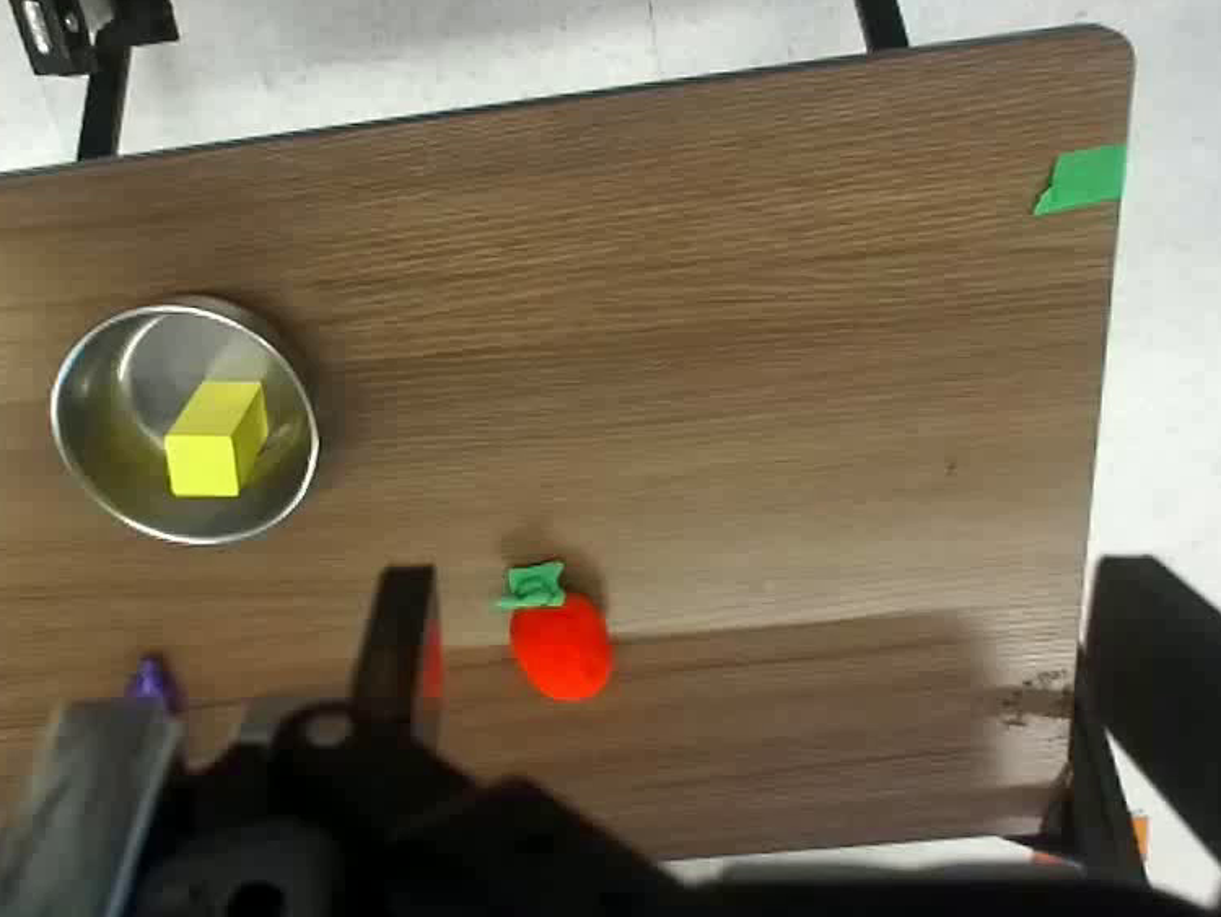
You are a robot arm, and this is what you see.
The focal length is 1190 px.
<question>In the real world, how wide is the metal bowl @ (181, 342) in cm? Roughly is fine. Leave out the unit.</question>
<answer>12</answer>
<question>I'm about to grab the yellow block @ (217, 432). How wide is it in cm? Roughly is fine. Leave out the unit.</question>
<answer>4</answer>
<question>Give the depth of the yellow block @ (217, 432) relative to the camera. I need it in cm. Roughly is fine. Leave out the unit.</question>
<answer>54</answer>
